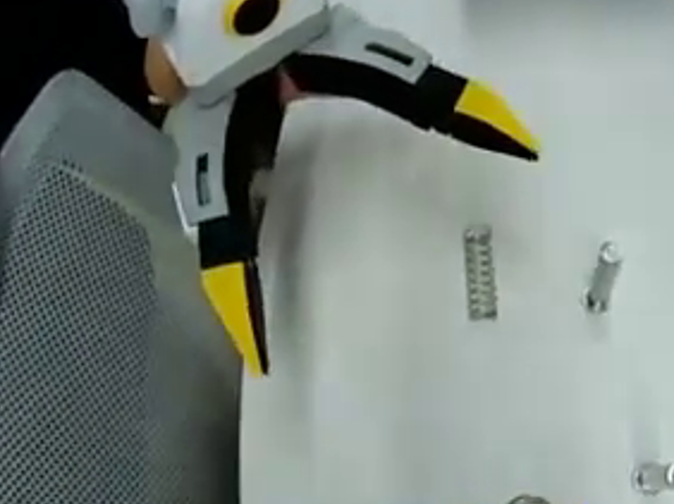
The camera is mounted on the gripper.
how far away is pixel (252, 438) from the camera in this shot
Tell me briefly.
I'd say 27.9 centimeters.
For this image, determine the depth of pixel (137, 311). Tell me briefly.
About 29.6 centimeters.
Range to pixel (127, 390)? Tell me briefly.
About 27.6 centimeters.
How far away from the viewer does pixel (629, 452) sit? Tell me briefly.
The camera is 20.3 centimeters from pixel (629, 452).
